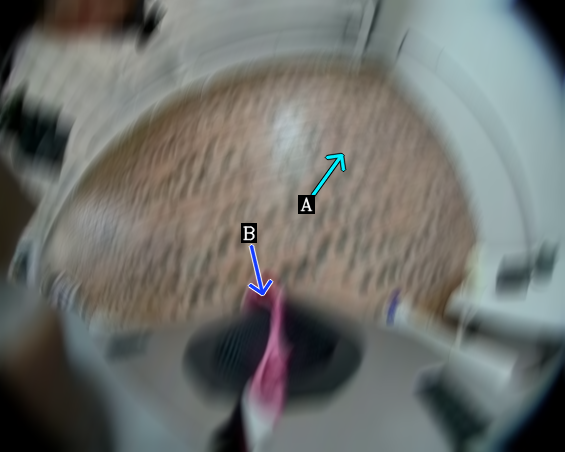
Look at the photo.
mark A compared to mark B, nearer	mark B
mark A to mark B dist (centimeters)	68
